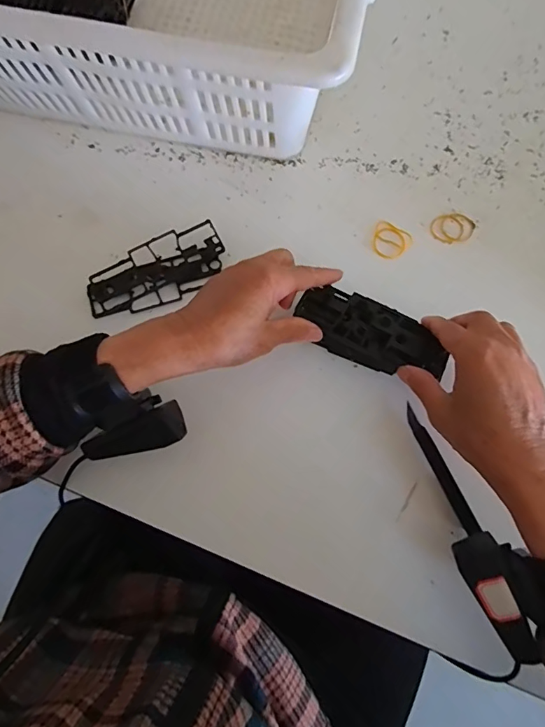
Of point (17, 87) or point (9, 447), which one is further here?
point (17, 87)

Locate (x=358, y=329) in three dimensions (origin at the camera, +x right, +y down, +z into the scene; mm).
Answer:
(70, -27, 371)

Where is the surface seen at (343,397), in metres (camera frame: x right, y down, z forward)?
(0.063, 0.029, 0.407)

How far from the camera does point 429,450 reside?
371 mm

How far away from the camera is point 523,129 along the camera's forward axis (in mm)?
462

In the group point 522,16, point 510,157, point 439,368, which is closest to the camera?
point 439,368

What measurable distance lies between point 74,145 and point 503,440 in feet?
1.555

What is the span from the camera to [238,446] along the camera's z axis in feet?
1.377

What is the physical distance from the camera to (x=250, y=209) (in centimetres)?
43.9

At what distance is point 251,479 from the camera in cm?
41.9

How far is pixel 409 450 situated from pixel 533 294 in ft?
0.599

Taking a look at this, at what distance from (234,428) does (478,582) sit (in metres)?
0.224

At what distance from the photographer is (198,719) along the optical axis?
0.932 ft

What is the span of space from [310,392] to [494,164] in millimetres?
294

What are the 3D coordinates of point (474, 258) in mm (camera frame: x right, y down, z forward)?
(187, -97, 421)

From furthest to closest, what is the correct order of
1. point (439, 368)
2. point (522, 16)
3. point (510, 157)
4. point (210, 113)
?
point (522, 16)
point (510, 157)
point (210, 113)
point (439, 368)

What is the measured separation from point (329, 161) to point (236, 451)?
0.296m

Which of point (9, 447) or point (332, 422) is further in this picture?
point (332, 422)

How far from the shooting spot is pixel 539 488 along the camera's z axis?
262mm

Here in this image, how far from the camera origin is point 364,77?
48.6cm

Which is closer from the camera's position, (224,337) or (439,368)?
(224,337)

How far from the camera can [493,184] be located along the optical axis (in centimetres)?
44.5

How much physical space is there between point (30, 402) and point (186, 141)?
307 millimetres
